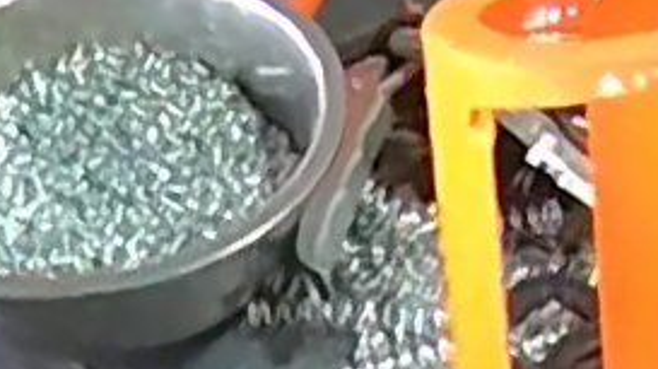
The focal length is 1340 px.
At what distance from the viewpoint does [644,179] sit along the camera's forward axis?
0.790 feet

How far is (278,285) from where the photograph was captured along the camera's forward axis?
511 millimetres

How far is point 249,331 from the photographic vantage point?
0.507 meters

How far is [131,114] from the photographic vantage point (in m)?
0.557

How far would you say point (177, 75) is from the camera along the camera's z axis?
0.568 meters

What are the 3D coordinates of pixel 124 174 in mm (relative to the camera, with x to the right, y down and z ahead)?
(-83, -4, 544)

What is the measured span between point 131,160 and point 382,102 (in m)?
0.106

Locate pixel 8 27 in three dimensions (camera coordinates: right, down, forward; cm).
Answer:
(-13.3, -6.5, 55.1)

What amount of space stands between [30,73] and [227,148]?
0.097 m

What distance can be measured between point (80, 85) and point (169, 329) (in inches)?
5.10

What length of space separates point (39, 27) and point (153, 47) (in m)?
0.050

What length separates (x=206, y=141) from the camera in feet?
1.792

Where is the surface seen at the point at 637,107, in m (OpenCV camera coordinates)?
(0.053, -0.013, 0.234)

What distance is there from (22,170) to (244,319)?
11.5 cm

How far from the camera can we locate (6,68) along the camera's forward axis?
563 millimetres

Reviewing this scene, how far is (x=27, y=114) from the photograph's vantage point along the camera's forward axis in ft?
1.826

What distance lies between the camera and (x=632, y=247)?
0.247 metres
